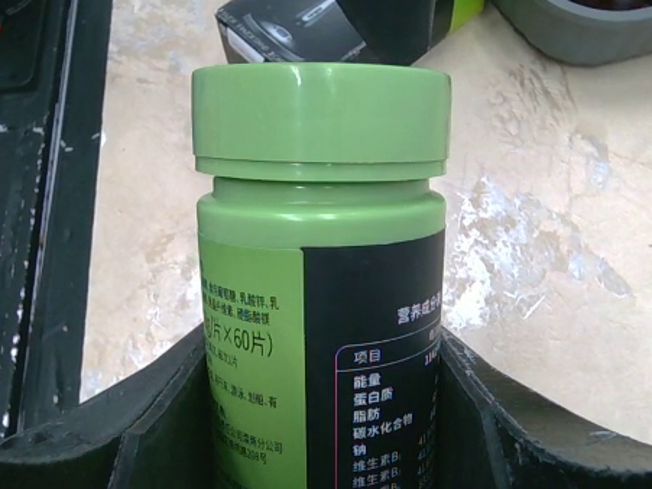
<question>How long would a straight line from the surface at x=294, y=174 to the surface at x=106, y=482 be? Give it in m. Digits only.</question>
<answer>0.050</answer>
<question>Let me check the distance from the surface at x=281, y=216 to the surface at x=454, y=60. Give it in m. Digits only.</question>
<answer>0.380</answer>
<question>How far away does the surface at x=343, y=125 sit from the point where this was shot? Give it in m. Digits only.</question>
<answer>0.088</answer>
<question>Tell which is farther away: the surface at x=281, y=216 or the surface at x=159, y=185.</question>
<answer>surface at x=159, y=185</answer>
